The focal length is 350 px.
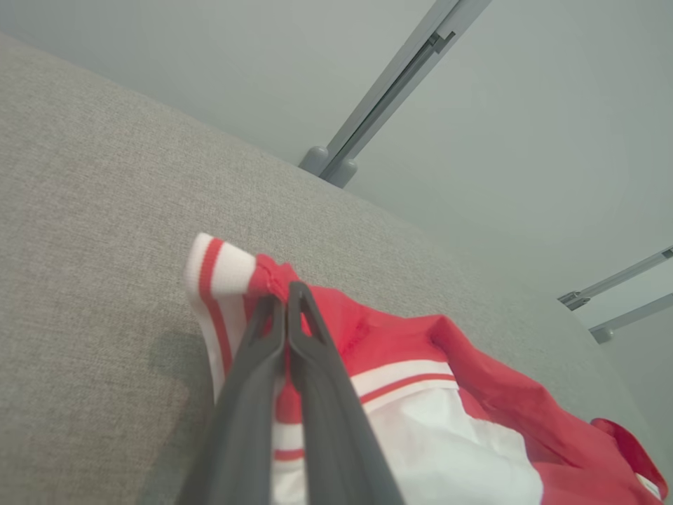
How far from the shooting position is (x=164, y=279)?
0.16m

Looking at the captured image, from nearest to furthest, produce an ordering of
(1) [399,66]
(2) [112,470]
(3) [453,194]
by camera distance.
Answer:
(2) [112,470] → (1) [399,66] → (3) [453,194]

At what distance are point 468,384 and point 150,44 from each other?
0.57 meters

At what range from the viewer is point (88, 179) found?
163 millimetres

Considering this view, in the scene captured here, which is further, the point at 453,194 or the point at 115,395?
the point at 453,194

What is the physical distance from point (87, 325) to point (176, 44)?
49.8 cm

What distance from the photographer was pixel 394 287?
0.905 ft

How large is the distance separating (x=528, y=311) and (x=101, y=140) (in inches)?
18.23

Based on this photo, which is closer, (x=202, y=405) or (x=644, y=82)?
(x=202, y=405)

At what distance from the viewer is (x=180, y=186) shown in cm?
20.1

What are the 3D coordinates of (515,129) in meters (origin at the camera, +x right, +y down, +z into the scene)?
(0.340, -0.236, 0.698)

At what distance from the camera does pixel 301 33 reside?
1.609ft

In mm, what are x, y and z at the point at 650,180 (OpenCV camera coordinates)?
(707, -163, 841)

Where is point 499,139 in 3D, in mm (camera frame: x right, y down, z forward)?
(316, -222, 712)

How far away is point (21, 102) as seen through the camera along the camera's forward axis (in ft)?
0.55

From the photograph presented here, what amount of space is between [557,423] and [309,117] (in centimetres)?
54.1

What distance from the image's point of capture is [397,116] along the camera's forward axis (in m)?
0.64

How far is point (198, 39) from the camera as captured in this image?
0.47m

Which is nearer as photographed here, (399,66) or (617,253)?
(399,66)

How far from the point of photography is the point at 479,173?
30.51 inches

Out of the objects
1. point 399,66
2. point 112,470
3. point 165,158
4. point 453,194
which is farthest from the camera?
point 453,194

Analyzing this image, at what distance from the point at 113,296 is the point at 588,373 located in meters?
0.51

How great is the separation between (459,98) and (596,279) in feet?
2.87
